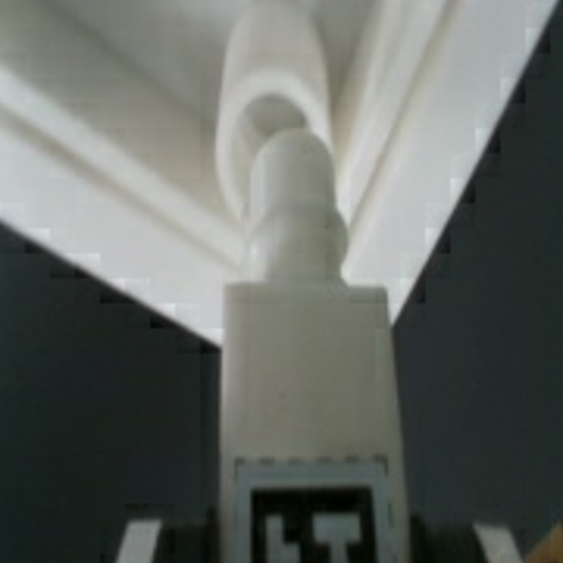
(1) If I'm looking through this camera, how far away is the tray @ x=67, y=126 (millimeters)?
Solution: 145 mm
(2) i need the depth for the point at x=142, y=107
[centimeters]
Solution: 15.6 cm
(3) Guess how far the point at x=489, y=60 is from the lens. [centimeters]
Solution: 12.3 cm
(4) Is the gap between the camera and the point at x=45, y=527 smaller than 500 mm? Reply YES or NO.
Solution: YES
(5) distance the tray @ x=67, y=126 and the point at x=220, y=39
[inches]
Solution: 1.9 in
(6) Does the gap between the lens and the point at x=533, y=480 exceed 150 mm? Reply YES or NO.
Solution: YES
